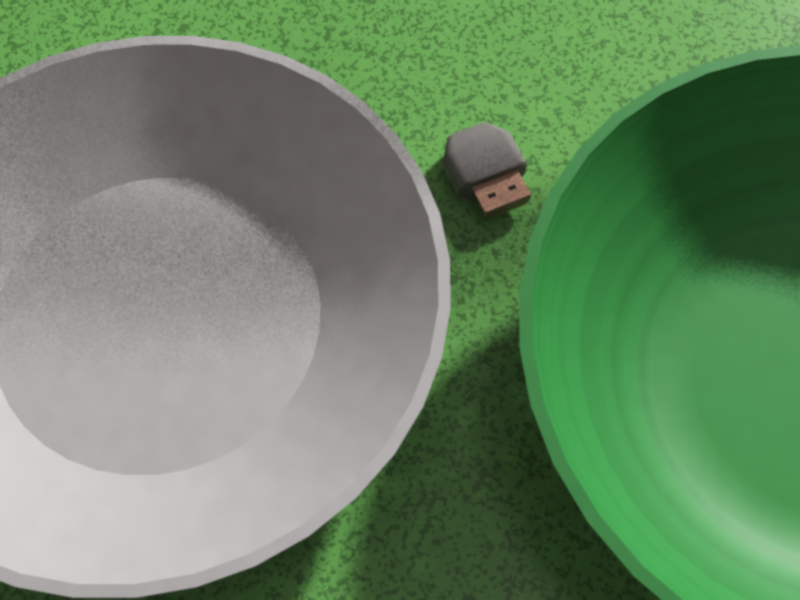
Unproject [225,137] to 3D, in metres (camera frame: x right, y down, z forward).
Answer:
(-0.049, -0.045, 0.316)

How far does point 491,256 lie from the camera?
31.0 cm

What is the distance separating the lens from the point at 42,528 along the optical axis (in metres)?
0.26

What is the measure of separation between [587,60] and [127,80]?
13.5cm

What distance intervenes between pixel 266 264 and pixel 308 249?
0.47 inches

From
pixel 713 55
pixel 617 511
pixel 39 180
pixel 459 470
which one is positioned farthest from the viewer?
pixel 713 55

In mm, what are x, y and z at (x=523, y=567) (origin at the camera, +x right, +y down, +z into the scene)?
(30, 65, 273)

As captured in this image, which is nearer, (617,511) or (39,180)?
(617,511)

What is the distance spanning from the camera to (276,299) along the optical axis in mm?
300

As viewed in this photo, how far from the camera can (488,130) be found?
31.8cm

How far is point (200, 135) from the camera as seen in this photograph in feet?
1.04

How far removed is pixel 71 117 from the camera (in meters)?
0.31

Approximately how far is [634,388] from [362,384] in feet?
0.23

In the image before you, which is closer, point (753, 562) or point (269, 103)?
point (753, 562)

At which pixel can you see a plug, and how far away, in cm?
[487, 168], 31.1 cm

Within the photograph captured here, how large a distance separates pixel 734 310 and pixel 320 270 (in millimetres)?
110

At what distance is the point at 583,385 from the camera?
0.896ft

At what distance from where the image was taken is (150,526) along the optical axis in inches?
10.44
